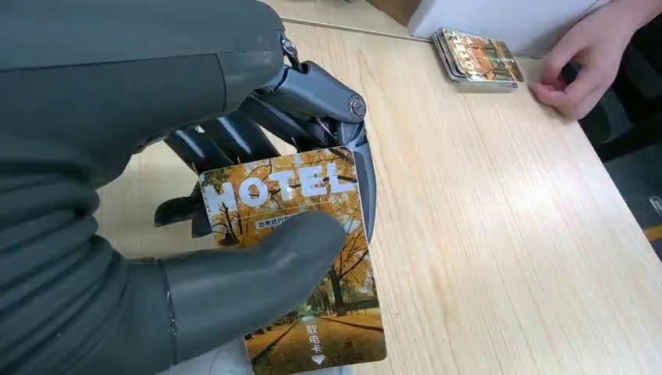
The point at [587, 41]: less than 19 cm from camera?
Nope.

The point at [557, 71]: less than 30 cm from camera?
Nope.

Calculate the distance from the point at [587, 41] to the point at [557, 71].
A string stretched from the point at [587, 41] to the point at [557, 71] would measure 3.7 cm.

